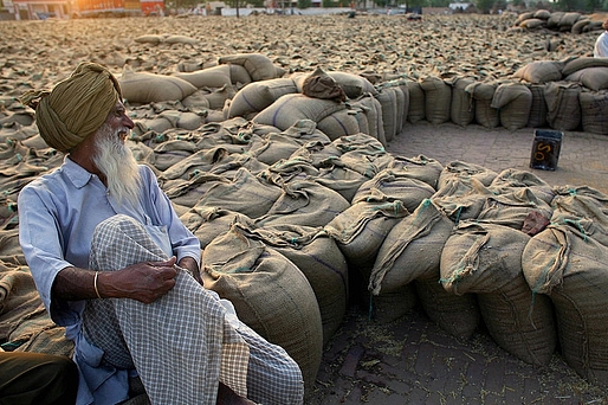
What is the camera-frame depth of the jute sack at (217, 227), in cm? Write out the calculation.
Opposite edges: (201, 247), (252, 219)
True span parallel to the image plane ≈ 30.8 cm
Span in the image = √((252 - 201)² + (247 - 219)²) = 58 px
Focal length ≈ 470 px
Depth = focal length × true span / span in the image = 470 × 30.8 / 58 = 249.6 cm
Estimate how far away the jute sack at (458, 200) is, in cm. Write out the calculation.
Opposite edges: (479, 180), (445, 216)
True span parallel to the image plane ≈ 28.1 cm
Span in the image = √((479 - 445)² + (216 - 180)²) = 50 px
Depth = focal length × true span / span in the image = 470 × 28.1 / 50 = 264.1 cm
